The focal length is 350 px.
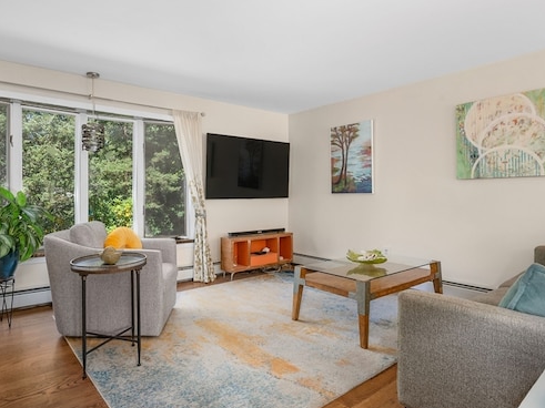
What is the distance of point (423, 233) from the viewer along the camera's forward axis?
414 cm

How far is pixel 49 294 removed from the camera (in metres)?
3.55

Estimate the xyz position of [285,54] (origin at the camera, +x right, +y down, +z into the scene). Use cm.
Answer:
(11, -139, 326)

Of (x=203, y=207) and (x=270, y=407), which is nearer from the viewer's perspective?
(x=270, y=407)

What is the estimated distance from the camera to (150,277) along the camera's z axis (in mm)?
2669

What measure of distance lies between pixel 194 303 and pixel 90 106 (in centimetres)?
247

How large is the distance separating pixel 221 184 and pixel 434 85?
2826mm

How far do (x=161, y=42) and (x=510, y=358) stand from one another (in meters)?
3.09

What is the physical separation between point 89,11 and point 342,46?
2.03m

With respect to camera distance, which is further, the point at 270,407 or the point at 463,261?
the point at 463,261

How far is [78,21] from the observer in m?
2.51

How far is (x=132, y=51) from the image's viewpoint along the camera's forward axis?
3082 mm

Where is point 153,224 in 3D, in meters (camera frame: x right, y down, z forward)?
(-1.55, 0.26, 4.44)

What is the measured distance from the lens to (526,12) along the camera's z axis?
2.63 meters

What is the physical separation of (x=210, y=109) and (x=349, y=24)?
2531mm

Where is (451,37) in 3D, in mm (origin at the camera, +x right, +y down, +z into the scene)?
(1460, -1378, 2996)

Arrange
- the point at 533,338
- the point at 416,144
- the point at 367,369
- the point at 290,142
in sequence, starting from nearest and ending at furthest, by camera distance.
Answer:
the point at 533,338 < the point at 367,369 < the point at 416,144 < the point at 290,142

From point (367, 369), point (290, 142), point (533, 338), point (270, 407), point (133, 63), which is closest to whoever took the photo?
point (533, 338)

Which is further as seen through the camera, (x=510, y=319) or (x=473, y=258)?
(x=473, y=258)

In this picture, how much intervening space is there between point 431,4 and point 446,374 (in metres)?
2.29

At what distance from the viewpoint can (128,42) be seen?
2897 millimetres

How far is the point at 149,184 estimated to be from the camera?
4.40 meters

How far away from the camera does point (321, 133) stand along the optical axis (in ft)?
17.0
